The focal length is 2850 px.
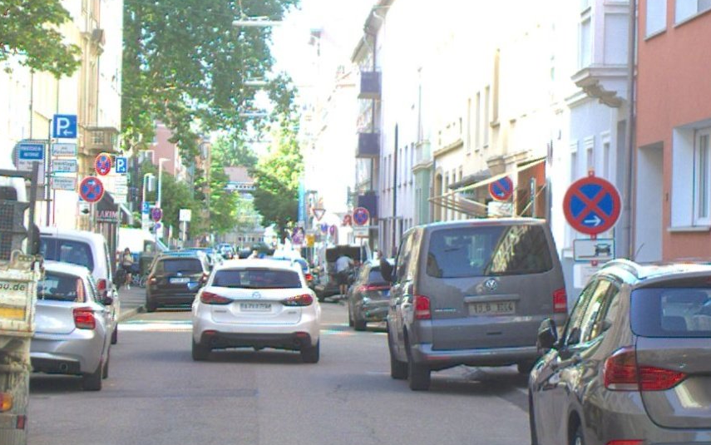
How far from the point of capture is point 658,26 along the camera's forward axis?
4332 centimetres

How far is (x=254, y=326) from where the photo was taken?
3935cm

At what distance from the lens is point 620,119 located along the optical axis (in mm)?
48972

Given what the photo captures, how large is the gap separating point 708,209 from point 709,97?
1659 millimetres

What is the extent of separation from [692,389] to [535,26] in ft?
168

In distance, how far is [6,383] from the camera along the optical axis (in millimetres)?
20352

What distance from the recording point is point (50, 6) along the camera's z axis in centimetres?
5944

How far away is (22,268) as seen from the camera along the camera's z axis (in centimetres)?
2307

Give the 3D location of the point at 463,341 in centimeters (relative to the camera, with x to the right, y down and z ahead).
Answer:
(123, 135, 3264)

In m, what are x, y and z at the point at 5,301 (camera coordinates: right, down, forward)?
(-2.36, 0.53, 19.13)

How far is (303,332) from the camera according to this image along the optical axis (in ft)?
129

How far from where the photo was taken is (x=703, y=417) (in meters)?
15.0

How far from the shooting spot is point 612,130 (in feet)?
165

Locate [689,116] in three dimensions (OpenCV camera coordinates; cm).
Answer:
(464, -146, 3979)
